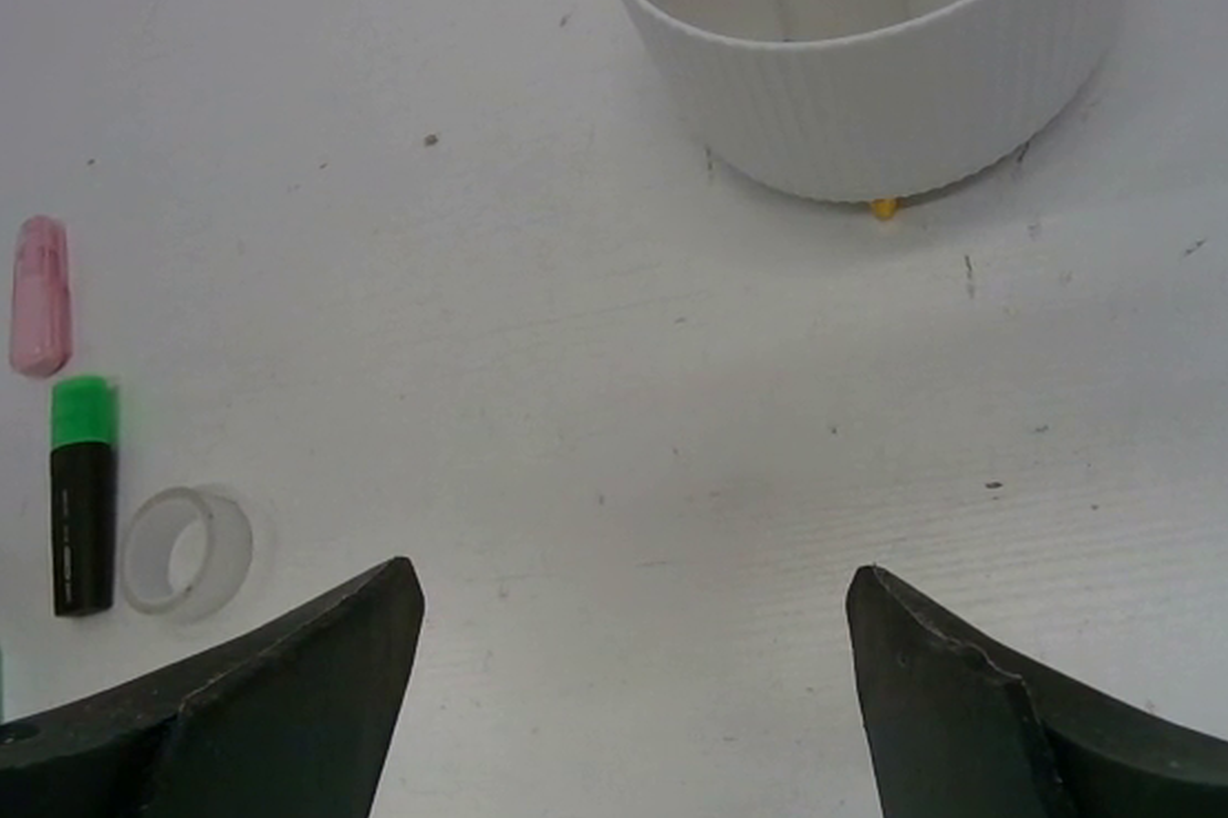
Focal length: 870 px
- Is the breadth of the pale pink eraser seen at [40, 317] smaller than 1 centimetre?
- no
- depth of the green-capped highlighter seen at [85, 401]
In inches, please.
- about 14.9 inches
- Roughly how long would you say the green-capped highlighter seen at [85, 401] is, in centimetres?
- about 10.6 centimetres
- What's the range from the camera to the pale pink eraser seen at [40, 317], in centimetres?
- about 40.4 centimetres
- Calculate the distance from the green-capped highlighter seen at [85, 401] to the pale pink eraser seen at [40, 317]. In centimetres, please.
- about 6.4 centimetres
